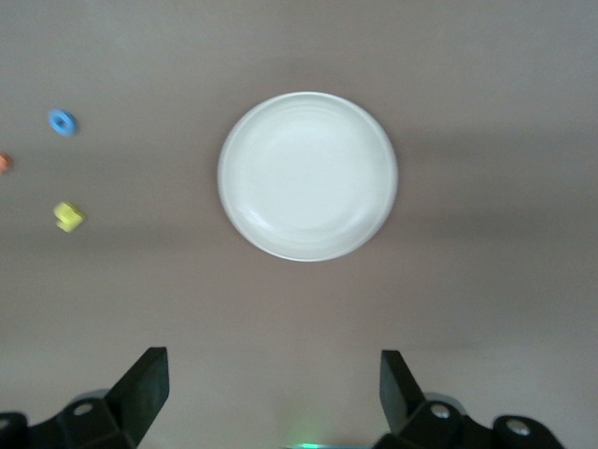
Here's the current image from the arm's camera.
**How far is the surface at 170,412 from where the picture was taken?**
59.6 cm

**what's the real distance the beige plate near 307,175 to the surface at 213,173**
11.4 cm

**The surface at 165,305 and the surface at 220,253: distance?**
12.1 cm

**does the surface at 77,240 exceed 100 cm in distance from the camera
Return a boolean.**
false

